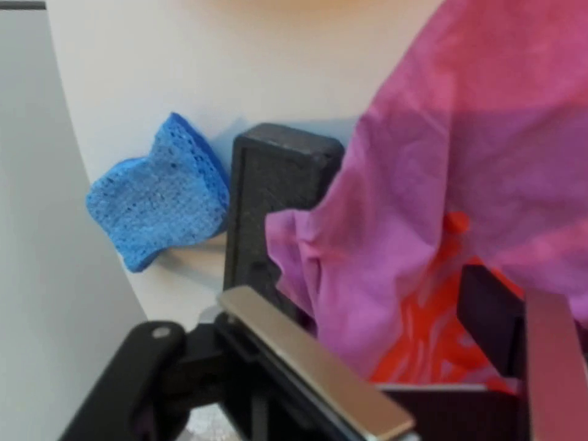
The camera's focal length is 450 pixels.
- what is the distance from camera to the black block seen at (274, 184) minus the distance to the t-shirt seen at (538, 154)
[1] 0.012 metres [2] 0.047 metres [3] 0.030 metres [4] 0.019 metres
- 2
- Can you tell me whether the spot at (383, 335) or the blue sponge seen at (165, 199) is closer to the camera?
[1] the blue sponge seen at (165, 199) [2] the spot at (383, 335)
- 2
- Not the pixel distance, the real one: how far is the spot at (399, 154) from the t-shirt seen at (538, 154)?
[1] 0.031 metres [2] 0.051 metres
- 2
- Which of the spot at (399, 154) or the spot at (307, 374) is the shorter distance from the camera?
[1] the spot at (307, 374) [2] the spot at (399, 154)
- 1
- What depth does the camera see the spot at (514, 413) at?
[1] 0.150 metres [2] 0.088 metres
- 2
- Seen from the camera, which is farther off, the spot at (87, 26) or the spot at (554, 190)?
[1] the spot at (87, 26) [2] the spot at (554, 190)
- 1
- What distance separates the spot at (217, 189) from the camera?
[1] 0.248 metres [2] 0.501 metres [3] 0.123 metres [4] 1.012 metres
- 1
